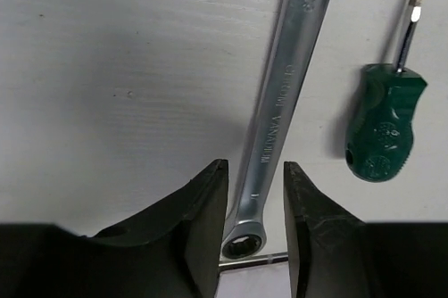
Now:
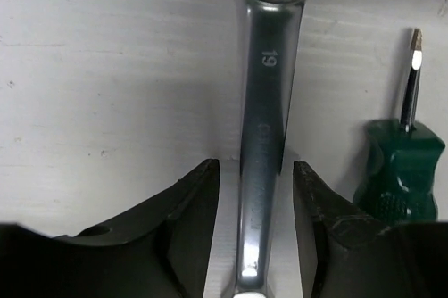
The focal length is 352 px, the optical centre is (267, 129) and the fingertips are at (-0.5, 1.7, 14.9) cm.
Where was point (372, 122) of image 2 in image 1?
[368, 66]
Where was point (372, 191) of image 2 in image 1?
[369, 122]
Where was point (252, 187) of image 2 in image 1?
[267, 125]
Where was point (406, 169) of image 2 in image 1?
[398, 101]
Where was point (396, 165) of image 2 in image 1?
[392, 98]
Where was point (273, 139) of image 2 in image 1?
[295, 79]
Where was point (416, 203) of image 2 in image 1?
[402, 129]
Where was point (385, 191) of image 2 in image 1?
[381, 120]
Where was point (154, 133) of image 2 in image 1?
[184, 73]
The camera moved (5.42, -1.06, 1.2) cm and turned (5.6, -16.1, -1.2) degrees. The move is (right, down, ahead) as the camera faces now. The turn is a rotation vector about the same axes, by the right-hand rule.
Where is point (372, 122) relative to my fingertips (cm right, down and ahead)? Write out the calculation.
Match in image 1: (368, 66)
Lens distortion: small
Corrected for the turn = (368, 66) rotated by (-5.6, 16.1, 1.2) degrees = (487, 99)
Shift in x = 487 - 372 = 115 px
Pixels from centre = 487 - 267 = 220 px
Depth = (focal length * move right - pixels from centre * move ahead) / shift = (352 * 5.42 - 220 * 1.2) / 115 = (1907.84 - 264) / 115 = 1643.84 / 115 = 14.3 cm
Right of the camera = (x - centre x) * depth / focal length = (372 - 267) * 14.3 / 352 = 4.3 cm
Down from the camera = (y - centre y) * depth / focal length = (122 - 129) * 14.3 / 352 = -0.3 cm
From the fingertips = (right, down, depth) - fingertips = (4.3, -0.3, 14.3) - (-0.5, 1.7, 14.9) = (4.8, -2.0, -0.6) cm
Is that point where the fingertips would close? maybe
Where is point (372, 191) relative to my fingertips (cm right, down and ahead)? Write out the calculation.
Match in image 1: (369, 122)
Lens distortion: small
Corrected for the turn = (369, 122) rotated by (-5.6, 16.1, 1.2) degrees = (490, 162)
Shift in x = 490 - 372 = 118 px
Pixels from centre = 490 - 267 = 223 px
Depth = (focal length * move right - pixels from centre * move ahead) / shift = (352 * 5.42 - 223 * 1.2) / 118 = (1907.84 - 267.6) / 118 = 1640.24 / 118 = 13.9 cm
Right of the camera = (x - centre x) * depth / focal length = (372 - 267) * 13.9 / 352 = 4.1 cm
Down from the camera = (y - centre y) * depth / focal length = (191 - 129) * 13.9 / 352 = 2.4 cm
From the fingertips = (right, down, depth) - fingertips = (4.1, 2.4, 13.9) - (-0.5, 1.7, 14.9) = (4.6, 0.7, -1.0) cm
Is that point where the fingertips would close? maybe
